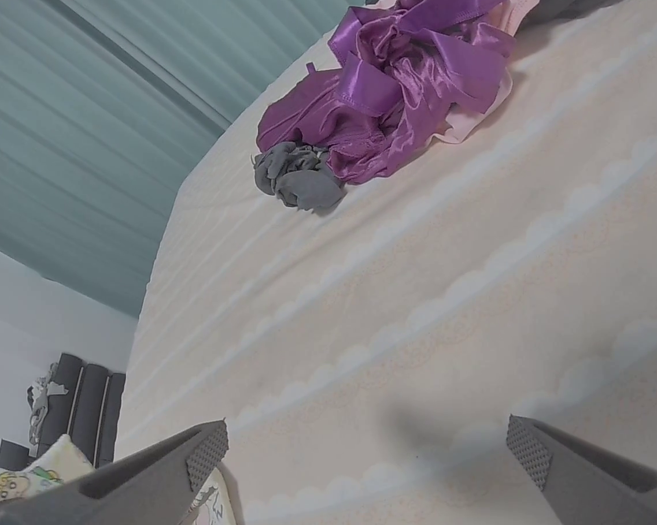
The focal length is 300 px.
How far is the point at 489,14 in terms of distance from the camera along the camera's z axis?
0.176 m

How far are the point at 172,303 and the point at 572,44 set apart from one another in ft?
2.213

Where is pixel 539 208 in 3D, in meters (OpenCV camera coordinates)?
(0.122, -0.033, 0.149)

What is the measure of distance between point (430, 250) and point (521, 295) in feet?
0.224

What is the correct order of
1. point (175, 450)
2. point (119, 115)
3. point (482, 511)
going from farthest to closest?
1. point (119, 115)
2. point (482, 511)
3. point (175, 450)

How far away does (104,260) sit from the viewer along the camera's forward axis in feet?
5.730

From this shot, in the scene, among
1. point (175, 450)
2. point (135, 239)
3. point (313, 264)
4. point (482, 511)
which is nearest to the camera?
point (175, 450)

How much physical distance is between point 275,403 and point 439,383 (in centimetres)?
13.4

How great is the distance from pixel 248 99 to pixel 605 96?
1512 millimetres

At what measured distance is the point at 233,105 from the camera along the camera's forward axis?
1361 millimetres

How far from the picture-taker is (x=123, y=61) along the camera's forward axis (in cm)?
109.8

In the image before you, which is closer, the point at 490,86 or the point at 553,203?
the point at 553,203

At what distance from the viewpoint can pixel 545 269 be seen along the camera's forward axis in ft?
0.432

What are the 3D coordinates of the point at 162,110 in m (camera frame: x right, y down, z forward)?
(-0.833, -0.751, 1.309)

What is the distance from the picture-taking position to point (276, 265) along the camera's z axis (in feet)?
1.035

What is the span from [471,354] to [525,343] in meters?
0.029

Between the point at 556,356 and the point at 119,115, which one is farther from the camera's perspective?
the point at 119,115

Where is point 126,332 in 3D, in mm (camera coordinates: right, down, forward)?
(-1504, 498, 1966)

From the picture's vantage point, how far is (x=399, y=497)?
0.124 metres

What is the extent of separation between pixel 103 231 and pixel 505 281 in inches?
83.39

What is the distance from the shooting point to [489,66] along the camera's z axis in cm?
17.4

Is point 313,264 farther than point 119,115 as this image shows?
No

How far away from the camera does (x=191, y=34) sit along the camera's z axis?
1104mm
